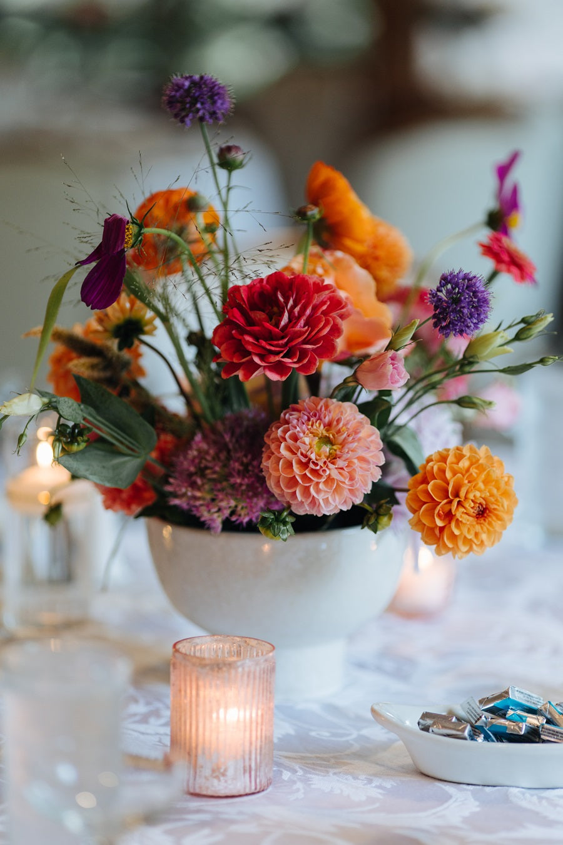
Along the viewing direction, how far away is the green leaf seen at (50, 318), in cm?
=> 78.0 centimetres
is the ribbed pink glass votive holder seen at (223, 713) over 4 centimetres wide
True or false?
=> True
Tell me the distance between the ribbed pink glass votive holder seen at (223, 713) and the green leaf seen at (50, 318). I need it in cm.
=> 24.5 centimetres
